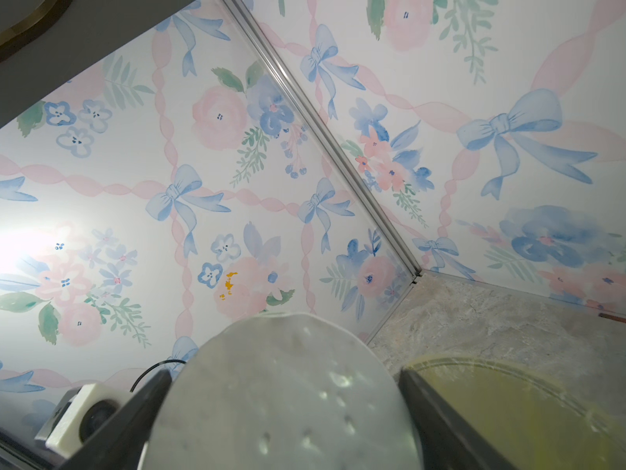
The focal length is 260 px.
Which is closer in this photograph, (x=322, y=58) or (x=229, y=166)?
(x=322, y=58)

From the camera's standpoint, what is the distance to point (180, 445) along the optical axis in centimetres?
6.5

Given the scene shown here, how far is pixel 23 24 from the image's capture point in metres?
1.231

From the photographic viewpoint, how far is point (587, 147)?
0.390 m

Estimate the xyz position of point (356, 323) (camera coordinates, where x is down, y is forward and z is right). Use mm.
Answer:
(266, 861, 134)

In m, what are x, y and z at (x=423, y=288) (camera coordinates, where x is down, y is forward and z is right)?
(0.151, 0.826, 0.328)

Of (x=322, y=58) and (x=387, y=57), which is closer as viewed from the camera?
(x=387, y=57)

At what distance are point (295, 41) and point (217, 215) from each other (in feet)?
1.395

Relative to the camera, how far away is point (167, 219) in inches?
23.08

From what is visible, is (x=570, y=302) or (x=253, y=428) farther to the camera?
(x=570, y=302)

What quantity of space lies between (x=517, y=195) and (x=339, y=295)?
49.6cm

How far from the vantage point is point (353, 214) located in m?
0.834

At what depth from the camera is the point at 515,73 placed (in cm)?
38.7

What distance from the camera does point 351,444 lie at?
0.239ft

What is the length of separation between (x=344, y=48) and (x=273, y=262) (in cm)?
49.4

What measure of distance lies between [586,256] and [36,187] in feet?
3.346

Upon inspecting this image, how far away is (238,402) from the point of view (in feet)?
0.240
